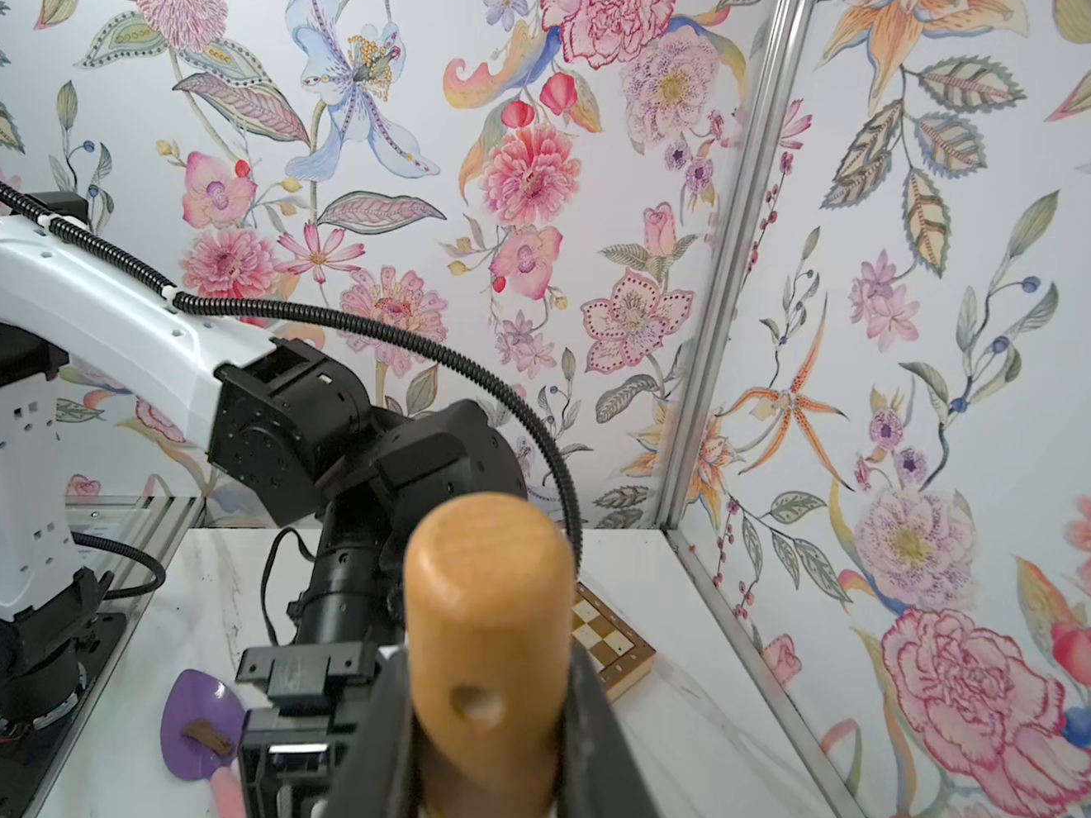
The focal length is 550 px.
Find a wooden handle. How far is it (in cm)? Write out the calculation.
Location: (486, 549)
Edges: (411, 689), (566, 689)
Size in pixels = 566 - 411 = 155 px
True size: about 2.1 cm
Distance from the camera = focal length * true size / size in pixels = 550 * 2.1 / 155 = 7.5 cm
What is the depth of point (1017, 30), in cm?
44.8
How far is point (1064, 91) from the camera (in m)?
0.414
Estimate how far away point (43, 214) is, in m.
0.320
